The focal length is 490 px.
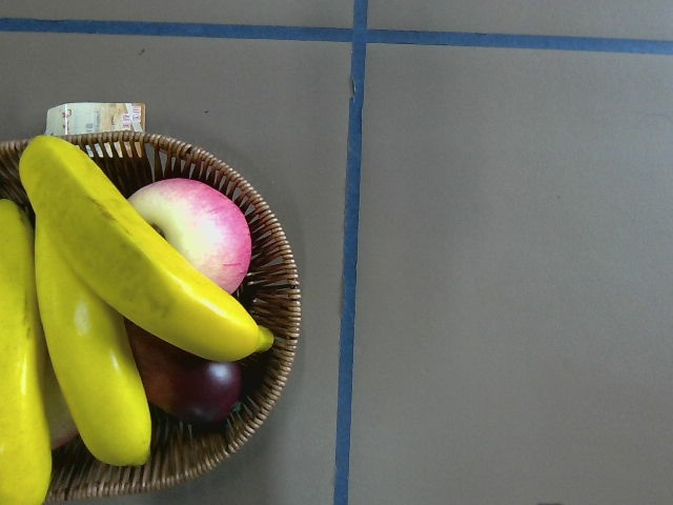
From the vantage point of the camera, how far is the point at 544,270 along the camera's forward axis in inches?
13.80

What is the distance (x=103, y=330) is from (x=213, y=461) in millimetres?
109

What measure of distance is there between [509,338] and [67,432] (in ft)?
0.954

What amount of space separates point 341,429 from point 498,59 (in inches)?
11.45

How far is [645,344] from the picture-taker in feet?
1.146

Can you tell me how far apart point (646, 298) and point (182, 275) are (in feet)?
1.046

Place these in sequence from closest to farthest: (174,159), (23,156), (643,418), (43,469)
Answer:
1. (43,469)
2. (23,156)
3. (174,159)
4. (643,418)

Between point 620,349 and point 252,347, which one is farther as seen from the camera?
point 620,349

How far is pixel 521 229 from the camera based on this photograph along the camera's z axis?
35.1 cm

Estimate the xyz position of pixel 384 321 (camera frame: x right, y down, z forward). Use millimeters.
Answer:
(34, 51, 351)

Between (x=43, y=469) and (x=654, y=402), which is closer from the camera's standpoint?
(x=43, y=469)

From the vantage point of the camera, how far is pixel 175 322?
24.2cm

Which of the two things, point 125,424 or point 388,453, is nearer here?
point 125,424

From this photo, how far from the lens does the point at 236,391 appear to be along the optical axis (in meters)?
0.305

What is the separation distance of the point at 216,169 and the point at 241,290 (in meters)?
0.086

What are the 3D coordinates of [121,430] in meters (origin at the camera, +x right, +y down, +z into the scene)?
(-0.116, 0.097, 0.261)

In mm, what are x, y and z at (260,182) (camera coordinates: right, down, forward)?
(-56, -50, 353)

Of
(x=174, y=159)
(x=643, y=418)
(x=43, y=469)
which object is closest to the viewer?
(x=43, y=469)

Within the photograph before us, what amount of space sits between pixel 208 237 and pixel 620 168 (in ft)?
0.958

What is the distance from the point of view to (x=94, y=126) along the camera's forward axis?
1.133 feet

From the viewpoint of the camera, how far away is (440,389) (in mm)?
350

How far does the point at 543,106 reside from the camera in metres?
0.351

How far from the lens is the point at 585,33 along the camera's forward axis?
351 millimetres
